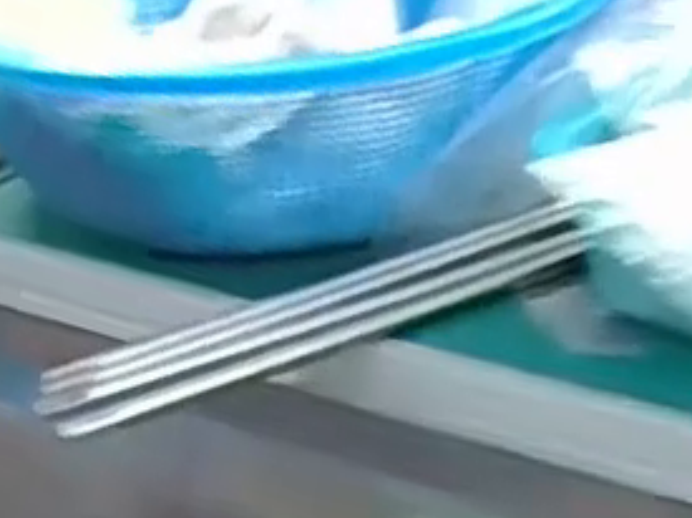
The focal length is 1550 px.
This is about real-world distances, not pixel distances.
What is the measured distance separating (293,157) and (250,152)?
1.5 centimetres

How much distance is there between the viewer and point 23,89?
1.769 feet

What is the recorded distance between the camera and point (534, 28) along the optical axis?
1.778ft

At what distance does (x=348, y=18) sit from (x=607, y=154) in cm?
25.0

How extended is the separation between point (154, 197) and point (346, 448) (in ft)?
0.790

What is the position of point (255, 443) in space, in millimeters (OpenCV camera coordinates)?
(-44, 89, 749)

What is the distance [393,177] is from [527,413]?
0.329 ft

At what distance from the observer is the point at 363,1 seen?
27.58 inches

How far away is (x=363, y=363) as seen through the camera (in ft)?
1.658

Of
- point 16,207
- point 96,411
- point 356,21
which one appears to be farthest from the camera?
point 356,21

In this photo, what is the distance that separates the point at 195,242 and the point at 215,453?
219 millimetres

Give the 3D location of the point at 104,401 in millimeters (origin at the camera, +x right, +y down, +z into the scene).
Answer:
(-72, 43, 463)

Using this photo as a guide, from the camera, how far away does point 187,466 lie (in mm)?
750

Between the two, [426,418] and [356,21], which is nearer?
[426,418]

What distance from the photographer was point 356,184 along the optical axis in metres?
0.544

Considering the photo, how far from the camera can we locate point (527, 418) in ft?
1.623

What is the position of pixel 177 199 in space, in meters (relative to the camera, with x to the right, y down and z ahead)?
(-0.059, -0.021, 0.544)

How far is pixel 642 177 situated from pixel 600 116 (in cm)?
3.3

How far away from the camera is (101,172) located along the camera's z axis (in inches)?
21.14

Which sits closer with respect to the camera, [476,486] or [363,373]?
[363,373]

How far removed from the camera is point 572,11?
0.544 m

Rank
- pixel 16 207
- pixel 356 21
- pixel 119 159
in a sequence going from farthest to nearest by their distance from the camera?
pixel 356 21, pixel 16 207, pixel 119 159

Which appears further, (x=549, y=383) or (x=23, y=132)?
(x=23, y=132)
